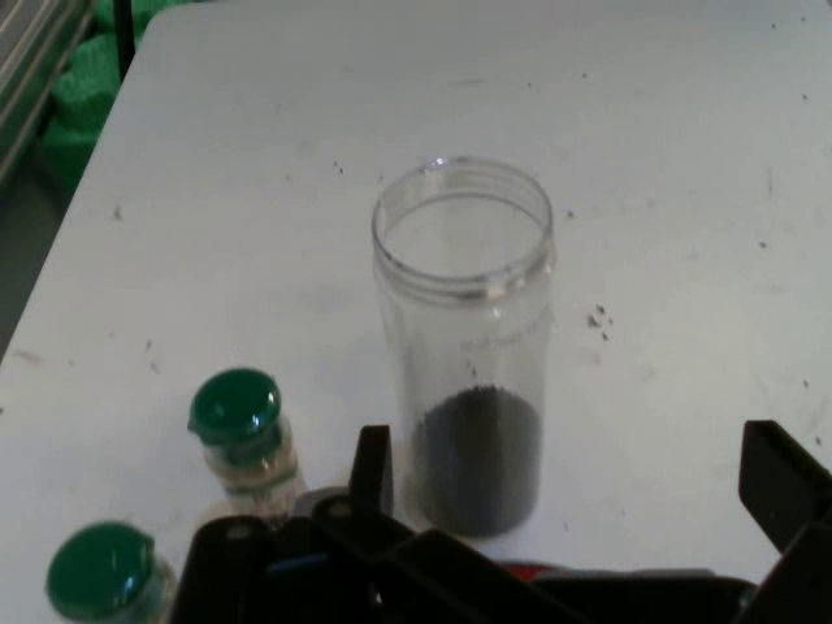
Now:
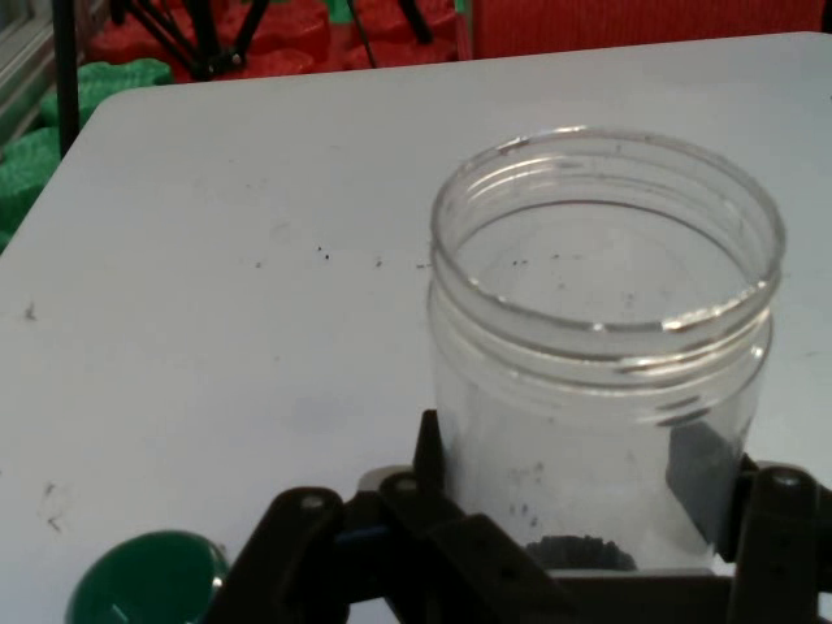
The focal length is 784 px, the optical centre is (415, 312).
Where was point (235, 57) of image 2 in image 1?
out of view
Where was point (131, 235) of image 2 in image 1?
[188, 149]
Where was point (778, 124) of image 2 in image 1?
[722, 55]
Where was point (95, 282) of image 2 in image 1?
[163, 189]
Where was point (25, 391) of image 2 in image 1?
[122, 274]
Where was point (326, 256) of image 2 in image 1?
[341, 171]
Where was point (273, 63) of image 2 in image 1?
out of view
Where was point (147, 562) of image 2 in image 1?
[232, 384]
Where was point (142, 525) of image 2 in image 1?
[214, 369]
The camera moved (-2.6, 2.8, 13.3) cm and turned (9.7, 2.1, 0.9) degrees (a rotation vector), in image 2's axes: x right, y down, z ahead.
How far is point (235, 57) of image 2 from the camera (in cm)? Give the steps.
In image 1: out of view, so can't triangulate
Estimated depth ≈ 80.5 cm
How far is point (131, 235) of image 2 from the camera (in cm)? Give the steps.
In image 1: (188, 149)
Lens distortion: small
Without the rotation = (188, 149) rotated by (-9.7, -2.1, -0.9) degrees = (160, 287)
Disparity in y = 287 - 235 = 52 px
Pixels from centre = 287 - 312 = -25 px
Depth = (focal length * move down - pixels from centre * move ahead) / disparity = (784 * 2.8 - (-25) * 13.3) / 52 = (2195.2 - (-332.5)) / 52 = 2527.7 / 52 = 48.6 cm
